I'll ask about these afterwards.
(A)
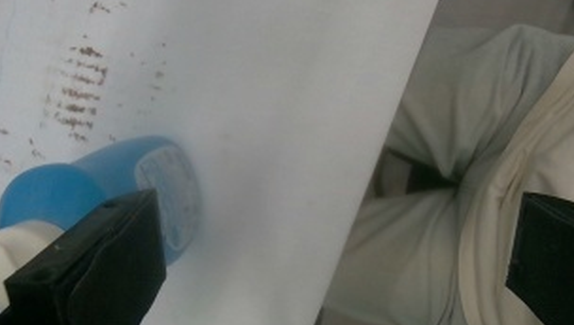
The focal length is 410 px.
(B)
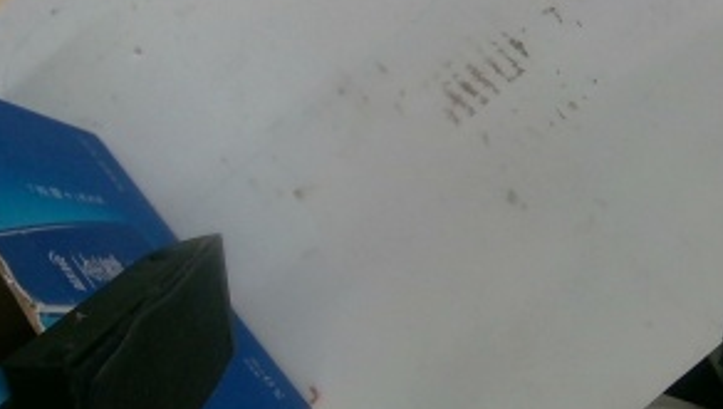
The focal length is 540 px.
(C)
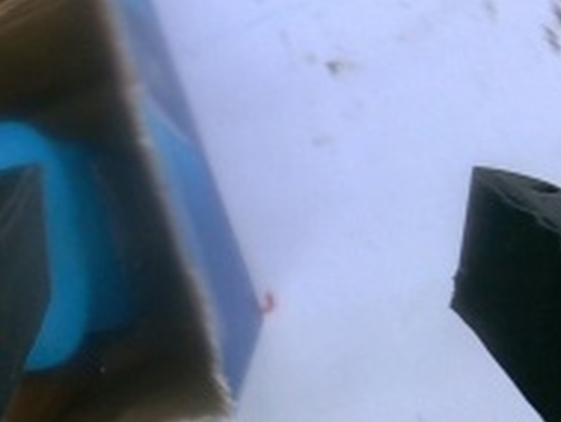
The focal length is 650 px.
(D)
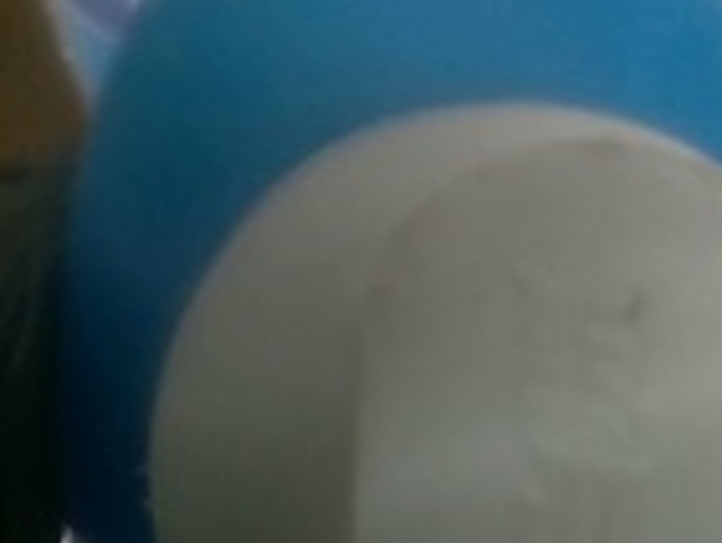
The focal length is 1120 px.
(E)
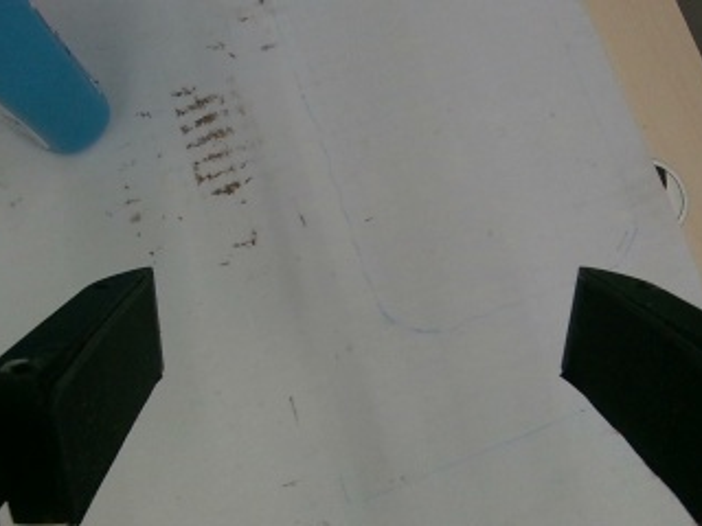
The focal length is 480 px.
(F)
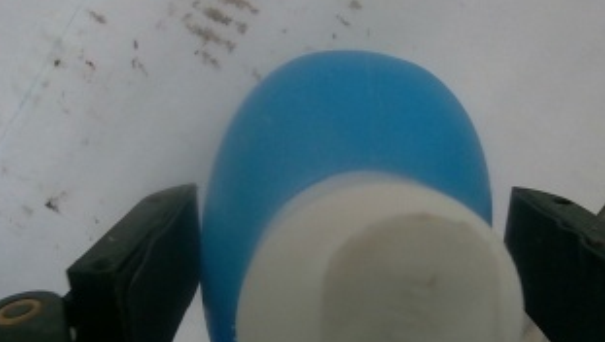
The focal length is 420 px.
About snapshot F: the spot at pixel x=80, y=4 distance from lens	9 inches
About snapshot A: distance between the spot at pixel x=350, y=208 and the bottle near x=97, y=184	8 inches
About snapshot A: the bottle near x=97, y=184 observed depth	7 inches
